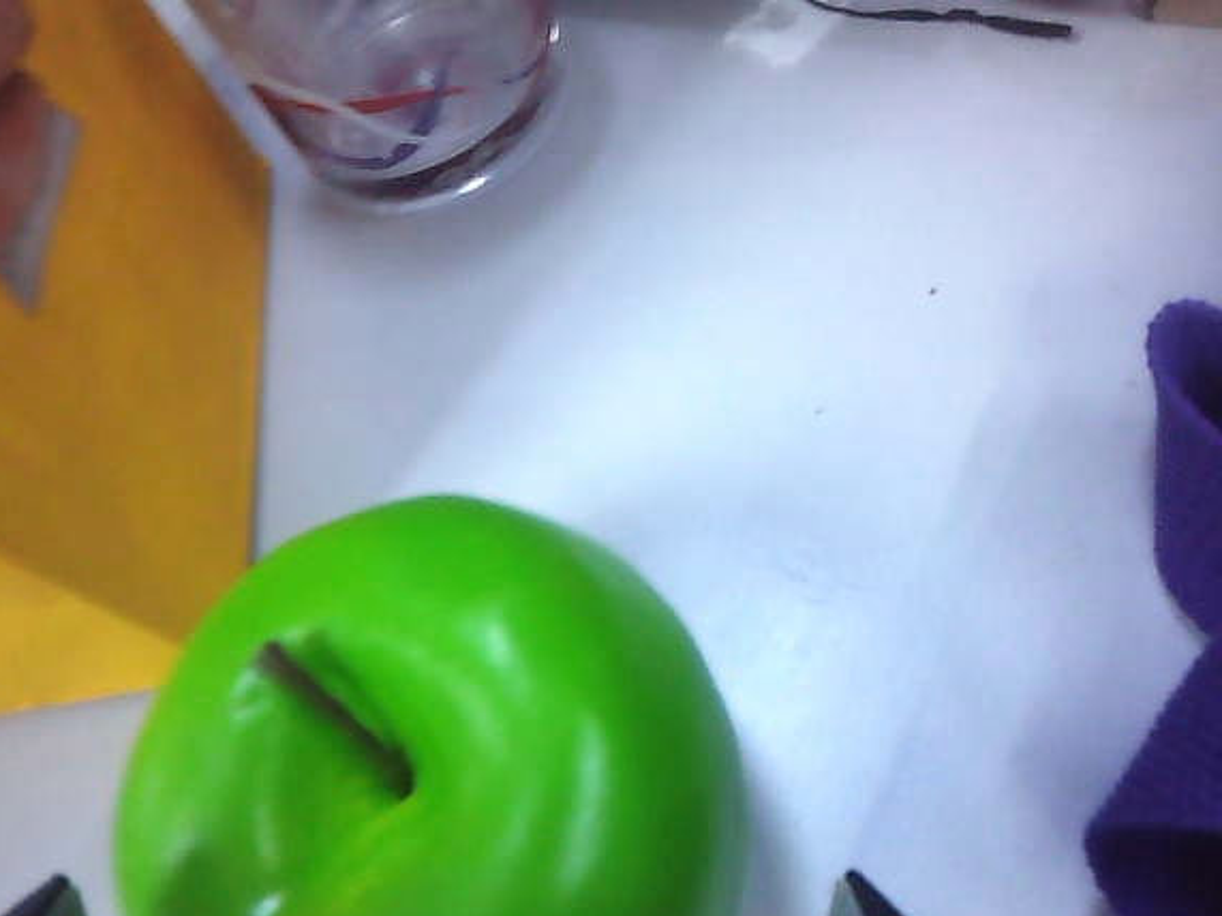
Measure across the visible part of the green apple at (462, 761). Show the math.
True size ≈ 7.7 cm
Opposite edges: (129, 761), (739, 761)
Size in pixels = 739 − 129 = 610 px
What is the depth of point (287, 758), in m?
0.115
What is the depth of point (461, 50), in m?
0.214
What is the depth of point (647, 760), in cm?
10.5
